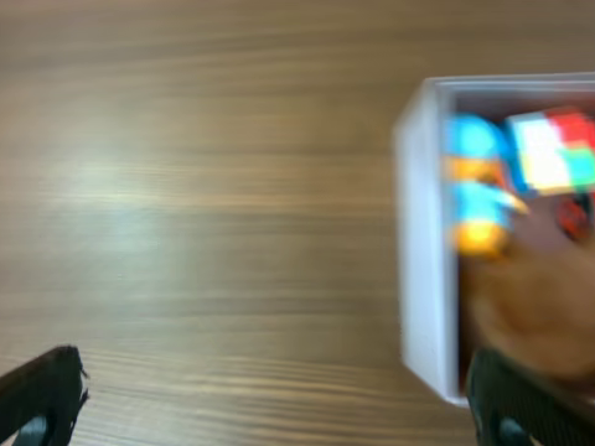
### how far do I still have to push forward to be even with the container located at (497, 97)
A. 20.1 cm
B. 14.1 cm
A

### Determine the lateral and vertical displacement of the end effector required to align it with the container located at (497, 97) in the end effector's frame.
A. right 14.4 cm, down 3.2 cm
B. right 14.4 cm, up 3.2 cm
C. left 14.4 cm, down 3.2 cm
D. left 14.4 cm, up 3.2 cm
B

